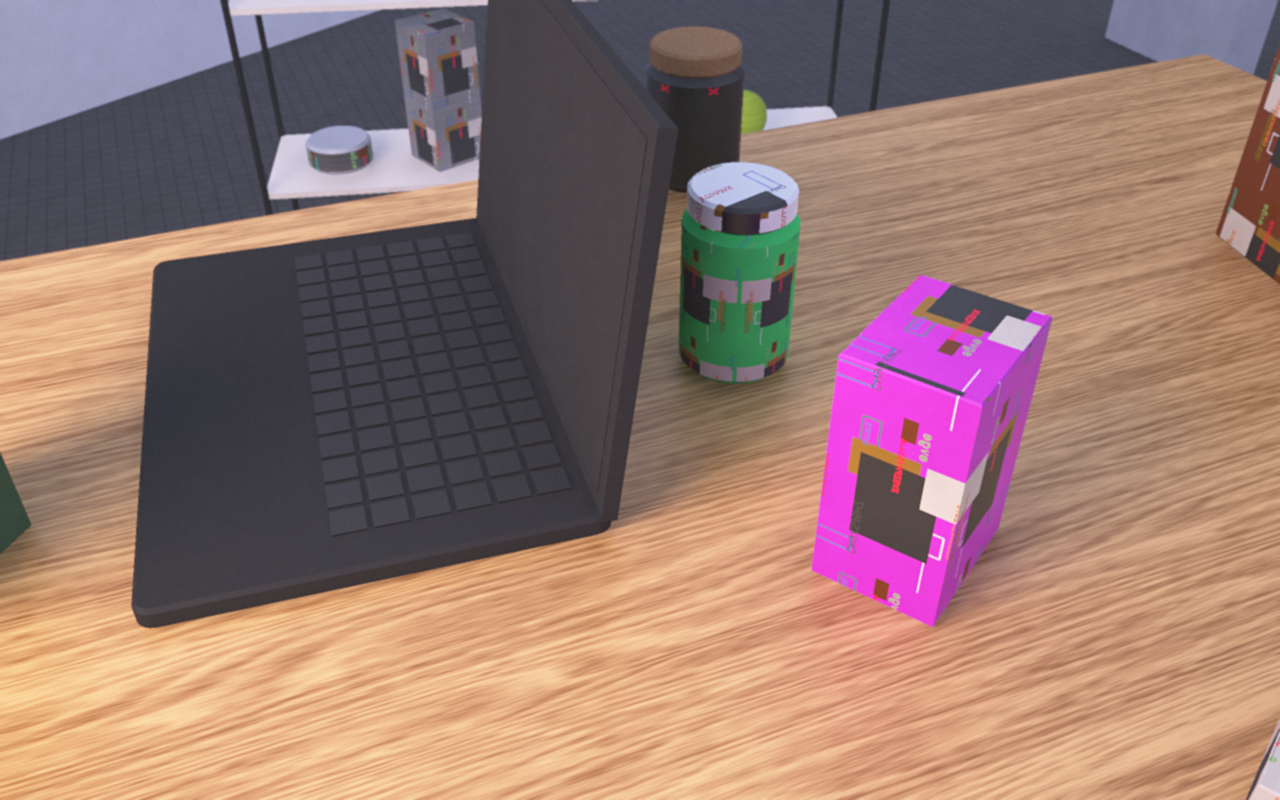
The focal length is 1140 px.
Distance of the jar at (698, 96) from the lens? No need to be exact.
Answer:
Roughly 77 cm.
Distance of the laptop at (415, 357) from the lens? No need to be exact.
Answer:
Roughly 63 cm.
Distance of the spot at (636, 165) from the lens? No need to be exact.
Answer:
Roughly 44 cm.
Distance of the box at (925, 443) from the lens? No need to be exact.
Answer:
Roughly 44 cm.
